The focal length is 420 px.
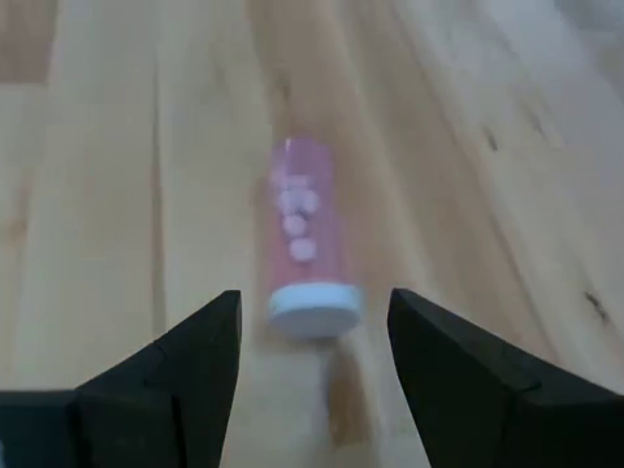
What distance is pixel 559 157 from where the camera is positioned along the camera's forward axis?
0.19 m

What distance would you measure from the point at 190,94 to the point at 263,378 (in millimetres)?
118

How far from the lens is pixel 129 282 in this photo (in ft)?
0.43

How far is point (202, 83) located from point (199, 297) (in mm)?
95

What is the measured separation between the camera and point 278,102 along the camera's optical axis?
178 mm

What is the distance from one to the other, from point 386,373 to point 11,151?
0.15 meters

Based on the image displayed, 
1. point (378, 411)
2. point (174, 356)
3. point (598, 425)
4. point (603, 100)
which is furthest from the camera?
point (603, 100)

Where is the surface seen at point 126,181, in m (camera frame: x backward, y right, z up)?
(-0.148, -0.067, 0.019)

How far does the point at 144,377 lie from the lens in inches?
2.40

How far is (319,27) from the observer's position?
206 mm

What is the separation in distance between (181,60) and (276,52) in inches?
1.70

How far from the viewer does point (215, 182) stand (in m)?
0.15

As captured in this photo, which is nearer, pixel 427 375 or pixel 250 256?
pixel 427 375

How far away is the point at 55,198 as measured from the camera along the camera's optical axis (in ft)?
0.46

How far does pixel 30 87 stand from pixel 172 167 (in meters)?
0.07

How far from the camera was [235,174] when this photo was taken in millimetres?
157

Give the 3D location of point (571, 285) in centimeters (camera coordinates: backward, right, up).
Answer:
(-16.0, 9.3, -1.9)

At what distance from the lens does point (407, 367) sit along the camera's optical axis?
95 mm

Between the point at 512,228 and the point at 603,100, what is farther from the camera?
the point at 603,100

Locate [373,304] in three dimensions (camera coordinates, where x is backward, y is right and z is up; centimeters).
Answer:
(-14.2, 2.0, -2.4)

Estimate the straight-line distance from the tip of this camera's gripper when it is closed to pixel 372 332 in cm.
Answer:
3.5

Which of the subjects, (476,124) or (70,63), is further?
(476,124)

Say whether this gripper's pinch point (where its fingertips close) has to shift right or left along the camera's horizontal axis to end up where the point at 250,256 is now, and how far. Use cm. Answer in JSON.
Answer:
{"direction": "left", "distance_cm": 2.3}

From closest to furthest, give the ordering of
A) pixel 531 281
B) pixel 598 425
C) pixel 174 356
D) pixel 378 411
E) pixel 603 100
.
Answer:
pixel 598 425
pixel 174 356
pixel 378 411
pixel 531 281
pixel 603 100

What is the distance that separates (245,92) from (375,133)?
0.188 feet

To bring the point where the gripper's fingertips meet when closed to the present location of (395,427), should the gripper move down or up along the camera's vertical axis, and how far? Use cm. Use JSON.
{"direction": "down", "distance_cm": 3.7}

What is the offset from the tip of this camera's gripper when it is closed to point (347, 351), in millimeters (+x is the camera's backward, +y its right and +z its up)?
(-23, 9, -18)
